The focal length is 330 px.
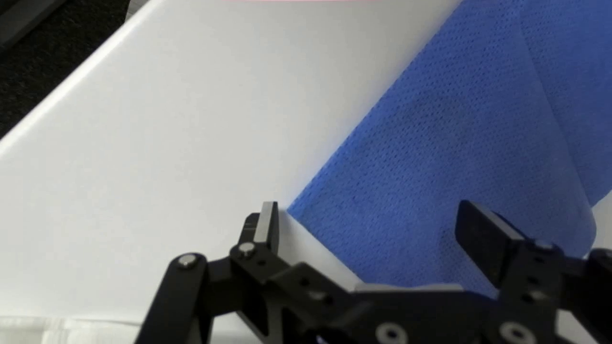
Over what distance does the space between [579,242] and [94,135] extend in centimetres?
37.2

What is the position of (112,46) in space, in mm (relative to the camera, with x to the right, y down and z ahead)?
(-72, -48, 125)

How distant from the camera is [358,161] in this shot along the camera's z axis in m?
0.178

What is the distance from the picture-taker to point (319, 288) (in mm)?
87

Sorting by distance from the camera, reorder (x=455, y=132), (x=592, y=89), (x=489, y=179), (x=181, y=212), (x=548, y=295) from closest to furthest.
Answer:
(x=548, y=295)
(x=181, y=212)
(x=455, y=132)
(x=489, y=179)
(x=592, y=89)

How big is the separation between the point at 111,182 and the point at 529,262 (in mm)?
151

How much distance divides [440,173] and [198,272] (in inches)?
6.34

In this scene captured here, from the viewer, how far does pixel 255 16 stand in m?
0.143

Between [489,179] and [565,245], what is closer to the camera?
[489,179]

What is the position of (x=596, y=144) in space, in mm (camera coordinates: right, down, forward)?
(250, -23, 277)

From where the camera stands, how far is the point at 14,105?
823 mm

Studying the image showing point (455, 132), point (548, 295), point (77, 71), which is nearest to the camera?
point (548, 295)

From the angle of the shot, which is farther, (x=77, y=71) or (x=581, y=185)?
(x=581, y=185)

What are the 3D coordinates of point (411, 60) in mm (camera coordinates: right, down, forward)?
(62, -62, 184)

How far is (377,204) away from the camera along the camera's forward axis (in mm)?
191

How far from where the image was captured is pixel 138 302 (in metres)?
0.144

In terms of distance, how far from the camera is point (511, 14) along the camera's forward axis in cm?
20.7

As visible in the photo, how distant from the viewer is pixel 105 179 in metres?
0.131

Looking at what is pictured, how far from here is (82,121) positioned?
0.408ft

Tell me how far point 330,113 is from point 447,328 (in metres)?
0.115

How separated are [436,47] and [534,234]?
17.9 centimetres

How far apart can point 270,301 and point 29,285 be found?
10.2 centimetres

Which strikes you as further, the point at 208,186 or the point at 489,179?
the point at 489,179
